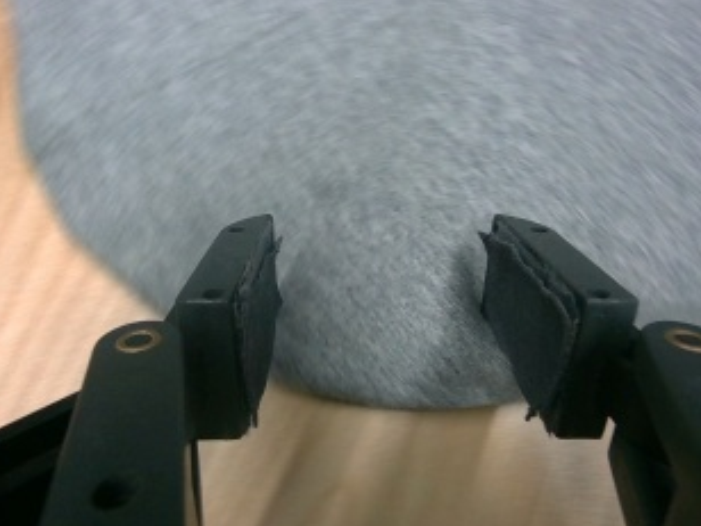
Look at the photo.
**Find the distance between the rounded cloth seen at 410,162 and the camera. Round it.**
About 11 cm

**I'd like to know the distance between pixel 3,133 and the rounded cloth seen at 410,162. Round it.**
About 10 cm

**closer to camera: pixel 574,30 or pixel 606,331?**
Pixel 606,331

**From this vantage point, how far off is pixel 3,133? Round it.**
About 13 cm

